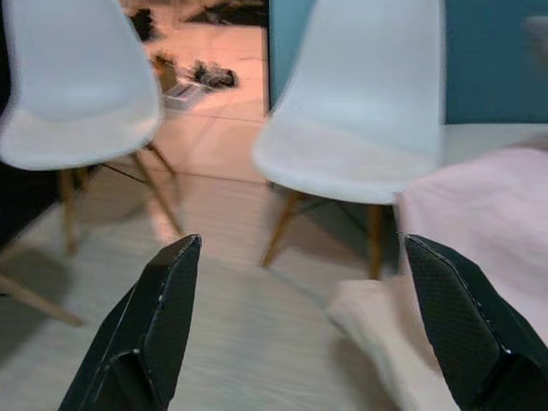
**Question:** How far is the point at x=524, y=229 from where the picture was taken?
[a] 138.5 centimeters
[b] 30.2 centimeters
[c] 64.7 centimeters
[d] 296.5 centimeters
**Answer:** [b] 30.2 centimeters

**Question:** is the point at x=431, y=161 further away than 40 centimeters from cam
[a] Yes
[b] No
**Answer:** [a] Yes

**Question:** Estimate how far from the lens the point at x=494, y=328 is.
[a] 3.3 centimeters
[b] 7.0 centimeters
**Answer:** [b] 7.0 centimeters

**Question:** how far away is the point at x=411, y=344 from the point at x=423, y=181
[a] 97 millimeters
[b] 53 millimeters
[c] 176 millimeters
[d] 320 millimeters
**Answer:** [c] 176 millimeters

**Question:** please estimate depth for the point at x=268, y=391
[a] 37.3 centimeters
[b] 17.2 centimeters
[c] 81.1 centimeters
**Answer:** [c] 81.1 centimeters

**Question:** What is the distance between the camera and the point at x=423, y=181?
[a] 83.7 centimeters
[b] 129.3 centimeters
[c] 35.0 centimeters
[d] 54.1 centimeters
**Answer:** [c] 35.0 centimeters

